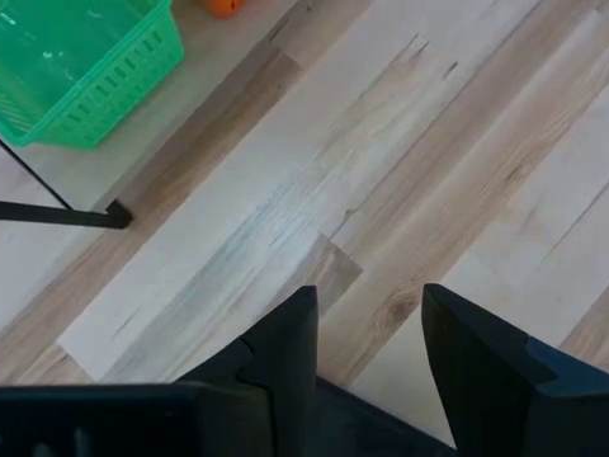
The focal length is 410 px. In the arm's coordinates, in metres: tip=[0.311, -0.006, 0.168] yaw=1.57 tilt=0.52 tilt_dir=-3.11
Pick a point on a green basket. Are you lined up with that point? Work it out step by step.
Green basket: at (55, 64)
Where the gripper would land: (352, 303)
Error right in the image ≈ -0.204 m
Error up in the image ≈ 0.163 m
Image right, in the arm's axes = (cos(yaw), sin(yaw)) = (cos(1.57), sin(1.57)) = (0.001, 1.000)
Image up, in the arm's axes = (-sin(yaw), cos(yaw)) = (-1.000, 0.001)
Move = error right × image right + error up × image up = -0.204 × (0.001, 1.000) + 0.163 × (-1.000, 0.001) = (-0.163, -0.204) m
Goal = tip + move = (0.311, -0.006) + (-0.163, -0.204) = (0.148, -0.210) m
Distance to move = √((-0.163)² + (-0.204)²) = 0.261 m
Lined up (within 0.02 m)? 0.261 ≥ 0.02, so no
